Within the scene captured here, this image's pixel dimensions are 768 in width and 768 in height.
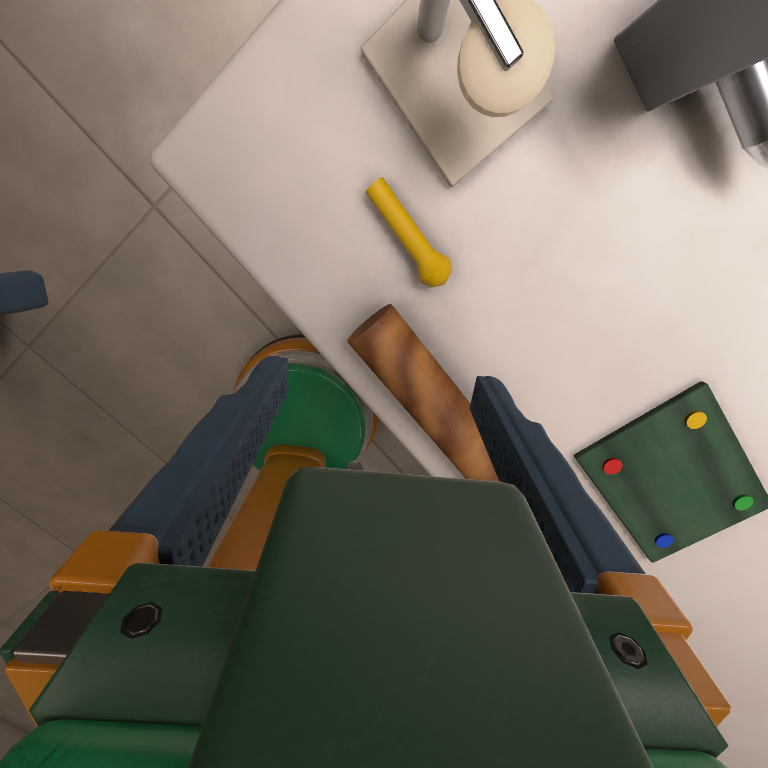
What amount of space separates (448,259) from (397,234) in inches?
1.58

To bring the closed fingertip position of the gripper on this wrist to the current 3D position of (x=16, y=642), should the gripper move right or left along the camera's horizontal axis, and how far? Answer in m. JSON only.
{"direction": "left", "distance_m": 0.052}

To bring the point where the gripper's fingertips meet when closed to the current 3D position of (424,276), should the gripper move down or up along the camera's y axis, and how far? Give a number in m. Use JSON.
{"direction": "up", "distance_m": 0.077}

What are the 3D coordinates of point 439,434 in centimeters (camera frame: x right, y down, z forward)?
(4.4, 4.0, 30.2)

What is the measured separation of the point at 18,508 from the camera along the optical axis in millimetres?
1380

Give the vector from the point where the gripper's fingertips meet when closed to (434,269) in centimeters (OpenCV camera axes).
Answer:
(3.6, -8.0, 10.0)

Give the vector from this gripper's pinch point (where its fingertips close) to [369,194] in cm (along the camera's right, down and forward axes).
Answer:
(-0.9, -13.0, 9.5)

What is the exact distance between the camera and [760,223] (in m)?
0.276

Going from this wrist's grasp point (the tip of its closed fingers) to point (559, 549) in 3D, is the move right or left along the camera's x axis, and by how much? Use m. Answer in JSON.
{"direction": "right", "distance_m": 0.041}

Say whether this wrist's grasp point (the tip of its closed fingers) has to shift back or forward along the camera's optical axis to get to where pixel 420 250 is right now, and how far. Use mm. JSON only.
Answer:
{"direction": "forward", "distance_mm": 102}

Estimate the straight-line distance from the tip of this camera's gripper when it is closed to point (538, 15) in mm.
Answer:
179

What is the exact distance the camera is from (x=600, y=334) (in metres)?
0.310

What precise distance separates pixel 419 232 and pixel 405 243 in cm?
1.2

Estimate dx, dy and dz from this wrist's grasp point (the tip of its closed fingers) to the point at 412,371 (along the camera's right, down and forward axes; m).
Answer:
(0.022, -0.009, 0.113)

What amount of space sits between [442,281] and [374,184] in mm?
80

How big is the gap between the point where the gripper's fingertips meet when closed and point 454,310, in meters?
0.160

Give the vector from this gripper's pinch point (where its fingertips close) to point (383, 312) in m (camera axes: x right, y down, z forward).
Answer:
(0.001, -0.052, 0.112)

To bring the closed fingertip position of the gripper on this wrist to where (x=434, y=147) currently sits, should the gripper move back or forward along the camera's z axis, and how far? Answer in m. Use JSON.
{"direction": "forward", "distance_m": 0.088}

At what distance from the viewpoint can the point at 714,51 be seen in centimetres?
18.8

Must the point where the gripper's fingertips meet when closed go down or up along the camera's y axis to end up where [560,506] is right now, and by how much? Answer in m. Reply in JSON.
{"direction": "down", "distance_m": 0.031}
